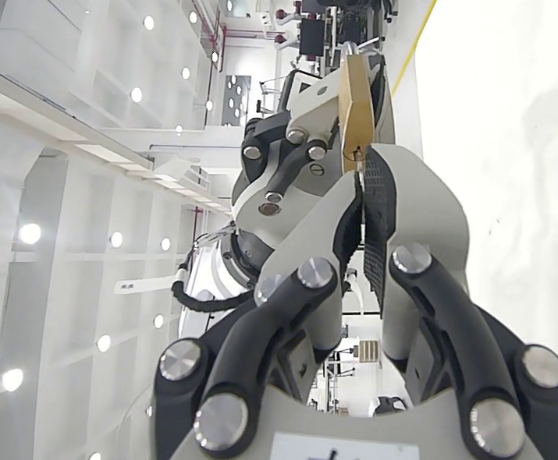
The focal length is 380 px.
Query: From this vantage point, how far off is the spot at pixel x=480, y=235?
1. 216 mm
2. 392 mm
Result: 2. 392 mm
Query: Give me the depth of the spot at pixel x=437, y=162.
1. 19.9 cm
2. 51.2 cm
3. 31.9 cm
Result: 2. 51.2 cm
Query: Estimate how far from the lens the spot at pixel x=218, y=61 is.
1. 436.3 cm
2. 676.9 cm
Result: 2. 676.9 cm
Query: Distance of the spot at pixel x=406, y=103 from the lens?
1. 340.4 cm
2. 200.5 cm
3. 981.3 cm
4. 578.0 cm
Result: 1. 340.4 cm
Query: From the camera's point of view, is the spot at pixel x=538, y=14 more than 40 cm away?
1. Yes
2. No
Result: 2. No
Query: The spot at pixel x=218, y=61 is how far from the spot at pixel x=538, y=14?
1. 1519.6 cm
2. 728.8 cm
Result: 2. 728.8 cm
